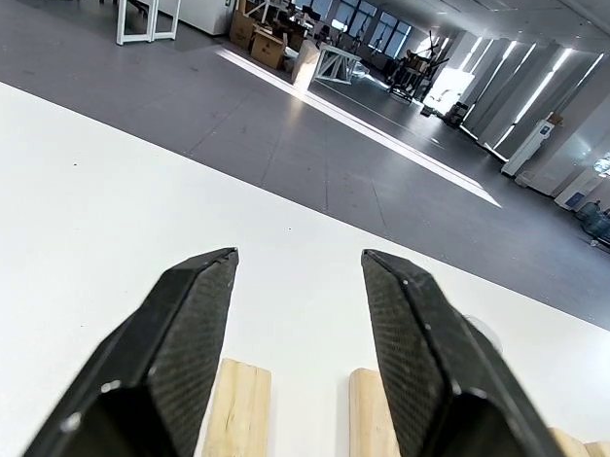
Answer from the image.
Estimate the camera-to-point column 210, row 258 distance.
Roughly 8.0 cm.
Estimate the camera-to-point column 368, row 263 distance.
Roughly 9.2 cm.
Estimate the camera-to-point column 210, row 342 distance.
Roughly 7.4 cm.
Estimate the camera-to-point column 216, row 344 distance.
Roughly 7.8 cm.
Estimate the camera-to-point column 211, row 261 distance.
Roughly 7.7 cm.
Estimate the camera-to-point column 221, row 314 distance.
Roughly 8.3 cm.
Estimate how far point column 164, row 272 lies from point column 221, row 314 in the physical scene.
They're about 2.1 cm apart.
